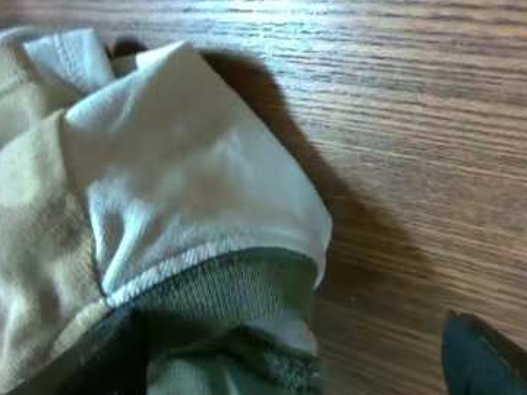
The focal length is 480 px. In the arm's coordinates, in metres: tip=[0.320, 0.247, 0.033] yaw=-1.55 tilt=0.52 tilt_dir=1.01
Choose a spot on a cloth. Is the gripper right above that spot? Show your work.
Cloth: at (94, 190)
Spot straight below the gripper: (373, 261)
Offset right in the image ≈ -0.050 m
Offset up in the image ≈ 0.025 m
Image right, in the arm's axes = (cos(yaw), sin(yaw)) = (cos(-1.55), sin(-1.55)) = (0.021, -1.000)
Image up, in the arm's axes = (-sin(yaw), cos(yaw)) = (1.000, 0.021)
Move = offset right × image right + offset up × image up = -0.050 × (0.021, -1.000) + 0.025 × (1.000, 0.021) = (0.024, 0.051) m
Goal = tip + move = (0.320, 0.247) + (0.024, 0.051) = (0.344, 0.298) m
Distance to move = √(0.024² + 0.051²) = 0.056 m
Lined up (within 0.02 m)? 0.056 ≥ 0.02, so no
